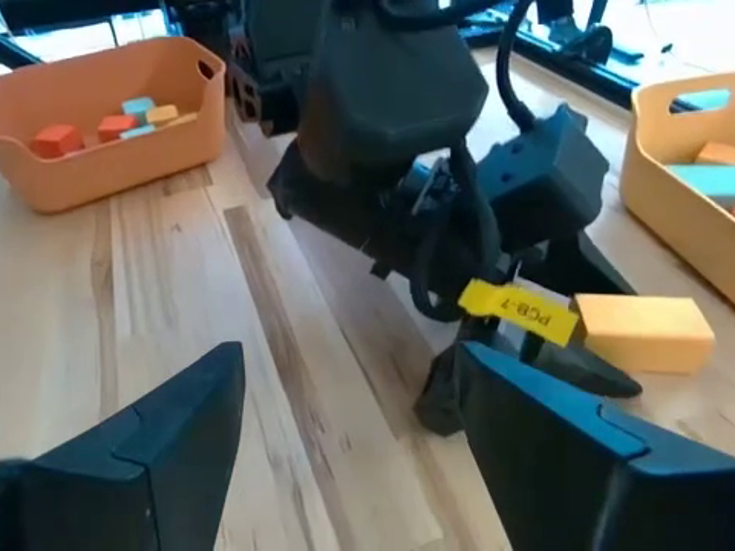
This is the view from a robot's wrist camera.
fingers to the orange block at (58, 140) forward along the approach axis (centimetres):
36.7
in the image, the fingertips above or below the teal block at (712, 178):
below
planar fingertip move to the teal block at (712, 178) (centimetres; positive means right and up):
26.4, 0.1
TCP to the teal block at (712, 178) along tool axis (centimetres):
24.2
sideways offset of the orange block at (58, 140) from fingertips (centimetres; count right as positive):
-23.7
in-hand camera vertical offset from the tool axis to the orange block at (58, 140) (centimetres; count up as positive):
1.5
